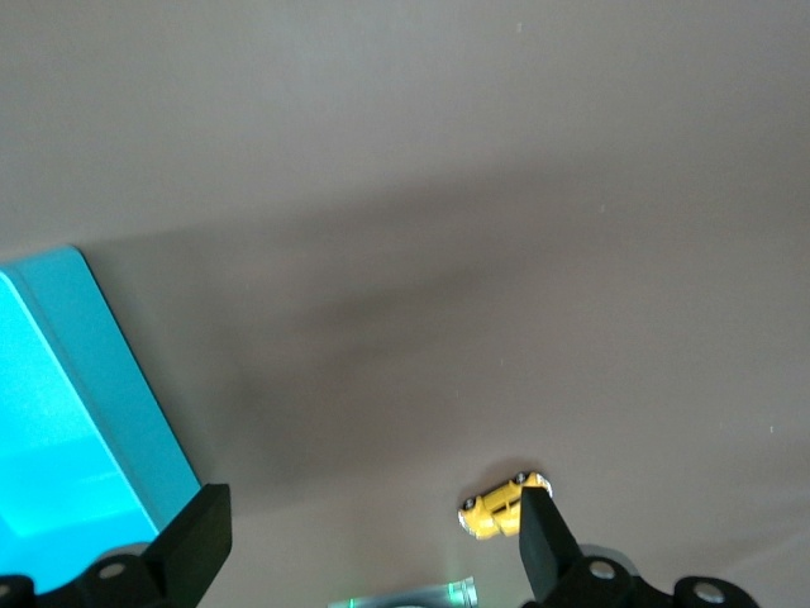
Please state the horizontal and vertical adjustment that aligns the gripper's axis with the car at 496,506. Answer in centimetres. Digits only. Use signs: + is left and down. [-11.0, 19.7]
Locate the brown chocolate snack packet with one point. not in this picture
